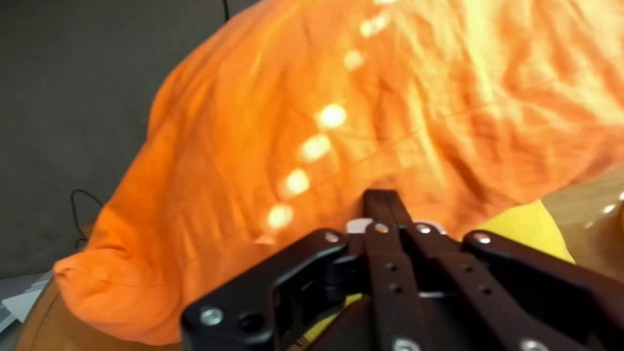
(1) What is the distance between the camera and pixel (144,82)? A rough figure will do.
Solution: About 142 centimeters
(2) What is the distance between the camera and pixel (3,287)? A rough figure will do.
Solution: About 242 centimeters
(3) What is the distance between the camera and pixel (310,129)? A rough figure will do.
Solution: About 17 centimeters
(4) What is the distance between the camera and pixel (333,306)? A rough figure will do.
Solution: About 12 centimeters
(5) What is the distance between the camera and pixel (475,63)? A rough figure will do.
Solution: About 16 centimeters
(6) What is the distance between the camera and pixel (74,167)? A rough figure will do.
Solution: About 175 centimeters
